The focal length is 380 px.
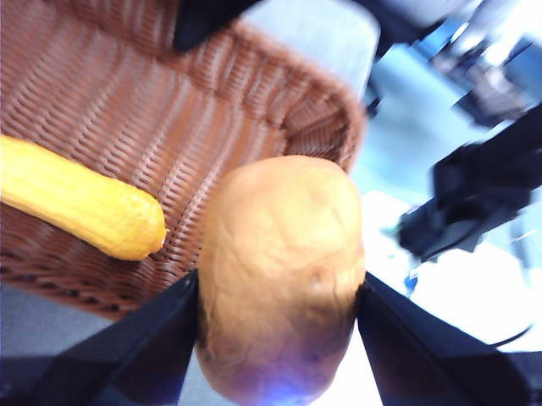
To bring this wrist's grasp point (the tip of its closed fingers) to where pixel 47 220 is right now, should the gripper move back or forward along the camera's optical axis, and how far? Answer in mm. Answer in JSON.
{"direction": "forward", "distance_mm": 102}

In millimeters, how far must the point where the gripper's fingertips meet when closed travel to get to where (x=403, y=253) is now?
362

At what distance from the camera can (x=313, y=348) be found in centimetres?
11.7

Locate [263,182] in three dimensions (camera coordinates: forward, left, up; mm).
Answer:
(118, 4, 7)

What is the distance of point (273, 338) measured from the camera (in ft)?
0.38

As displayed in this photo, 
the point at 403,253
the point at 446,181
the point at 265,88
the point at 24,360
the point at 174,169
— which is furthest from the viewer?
the point at 403,253

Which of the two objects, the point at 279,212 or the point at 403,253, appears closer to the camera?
the point at 279,212

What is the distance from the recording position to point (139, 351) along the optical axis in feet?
0.31

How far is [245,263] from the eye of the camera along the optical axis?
11.1 centimetres

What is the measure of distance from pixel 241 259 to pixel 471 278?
464 millimetres

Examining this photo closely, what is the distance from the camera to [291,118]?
0.33 meters

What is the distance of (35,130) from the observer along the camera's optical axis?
272 millimetres

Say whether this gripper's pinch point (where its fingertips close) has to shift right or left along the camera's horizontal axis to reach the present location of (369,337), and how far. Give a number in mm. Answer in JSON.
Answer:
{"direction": "right", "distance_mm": 30}

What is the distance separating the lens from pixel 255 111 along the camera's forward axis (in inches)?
13.17

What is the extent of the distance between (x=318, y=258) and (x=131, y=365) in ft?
0.18

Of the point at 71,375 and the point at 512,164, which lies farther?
the point at 512,164

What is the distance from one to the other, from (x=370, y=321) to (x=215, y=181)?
0.21m

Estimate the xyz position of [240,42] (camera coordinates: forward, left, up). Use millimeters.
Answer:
(296, 29, 124)

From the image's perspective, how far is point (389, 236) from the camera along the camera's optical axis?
1.528ft

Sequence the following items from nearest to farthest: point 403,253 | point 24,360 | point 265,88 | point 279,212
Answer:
point 24,360 < point 279,212 < point 265,88 < point 403,253

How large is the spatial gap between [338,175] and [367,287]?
0.121 ft

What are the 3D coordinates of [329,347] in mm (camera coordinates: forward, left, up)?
(119, -16, -44)

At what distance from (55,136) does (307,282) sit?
0.24m

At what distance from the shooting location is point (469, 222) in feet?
1.27

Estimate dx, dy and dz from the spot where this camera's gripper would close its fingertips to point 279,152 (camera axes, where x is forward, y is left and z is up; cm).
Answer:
(20.6, -0.2, 7.2)

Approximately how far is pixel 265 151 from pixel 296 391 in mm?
237

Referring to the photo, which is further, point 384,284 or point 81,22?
point 81,22
